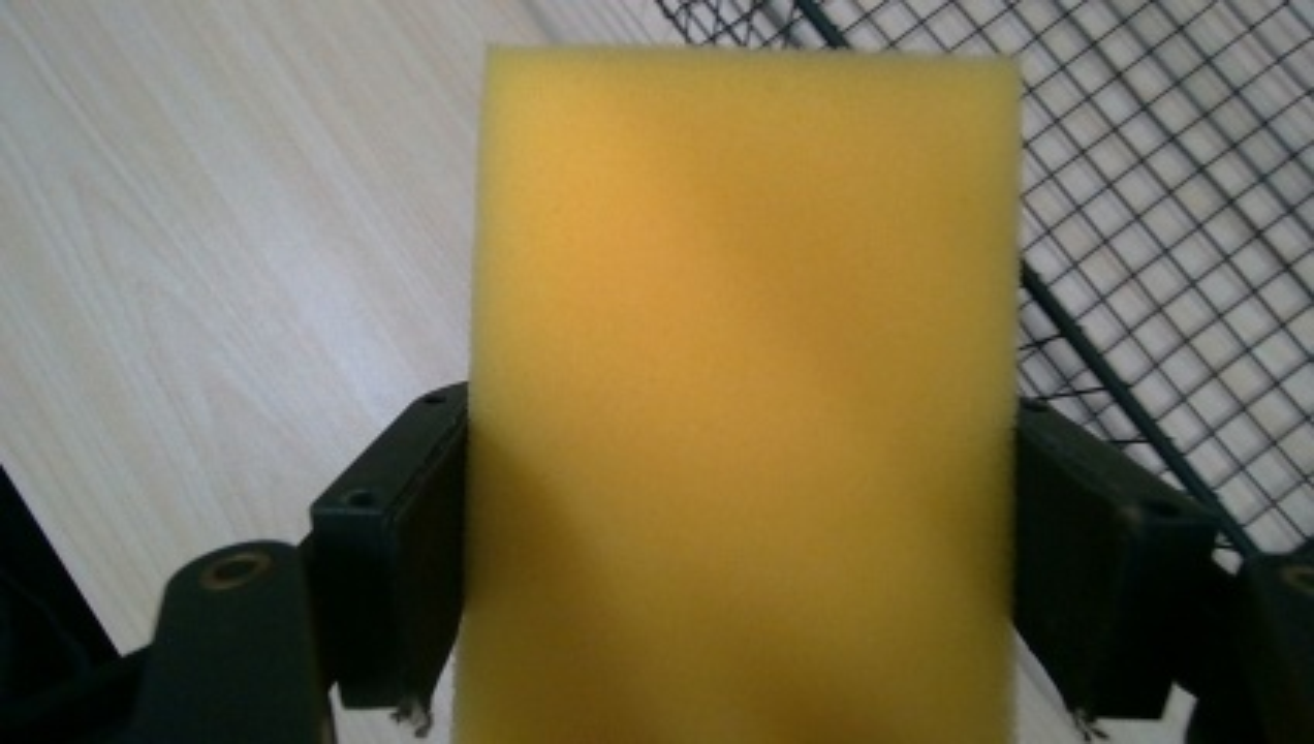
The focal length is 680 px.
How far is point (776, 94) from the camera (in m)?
0.079
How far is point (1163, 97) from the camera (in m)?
0.214
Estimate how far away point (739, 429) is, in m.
0.080
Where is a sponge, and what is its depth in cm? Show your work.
Pixel: (745, 404)
Endpoints: (472, 394), (1014, 400)
Apparent size = sqrt((1014 - 472)^2 + (400 - 394)^2) = 542 px
True size ≈ 6.6 cm
Distance from the camera = focal length * true size / apparent size = 680 * 6.6 / 542 = 8.3 cm
